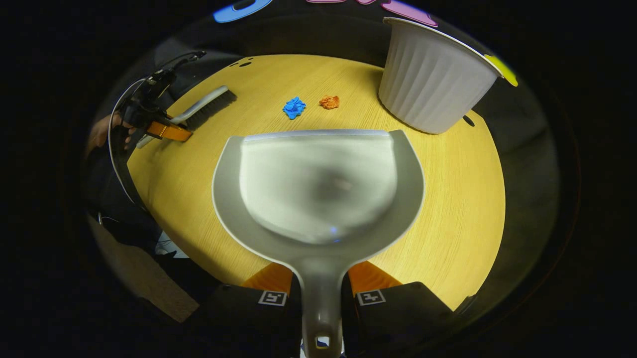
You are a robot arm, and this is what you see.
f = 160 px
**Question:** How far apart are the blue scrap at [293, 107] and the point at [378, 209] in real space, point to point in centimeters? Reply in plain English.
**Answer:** The 3D distance between the blue scrap at [293, 107] and the point at [378, 209] comes to 24.0 cm.

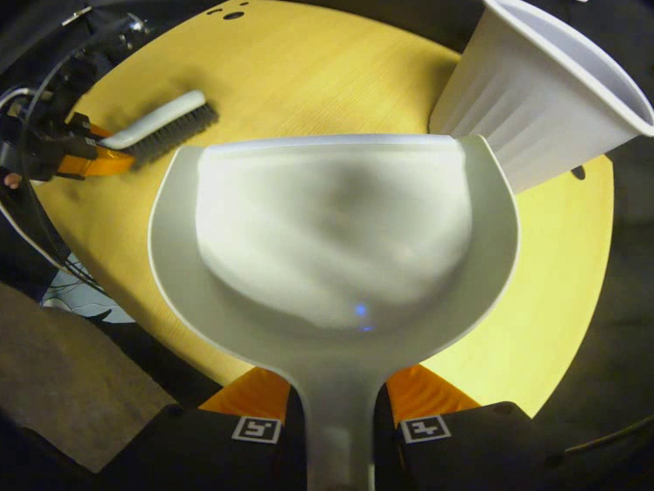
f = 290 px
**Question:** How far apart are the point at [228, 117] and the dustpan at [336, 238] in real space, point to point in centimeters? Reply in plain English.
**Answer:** The 3D distance between the point at [228, 117] and the dustpan at [336, 238] comes to 33.1 cm.

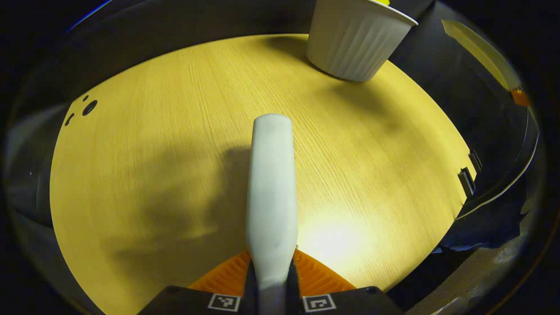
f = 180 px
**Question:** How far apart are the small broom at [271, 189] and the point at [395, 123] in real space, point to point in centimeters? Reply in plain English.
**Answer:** The 3D distance between the small broom at [271, 189] and the point at [395, 123] comes to 31.5 cm.

